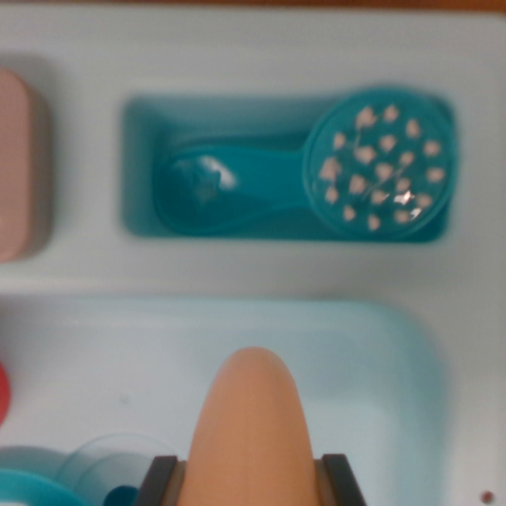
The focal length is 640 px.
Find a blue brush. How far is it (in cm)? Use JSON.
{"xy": [371, 169], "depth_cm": 16.8}
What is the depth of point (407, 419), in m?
0.220
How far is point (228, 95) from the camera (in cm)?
18.0
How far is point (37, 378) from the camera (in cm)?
24.1
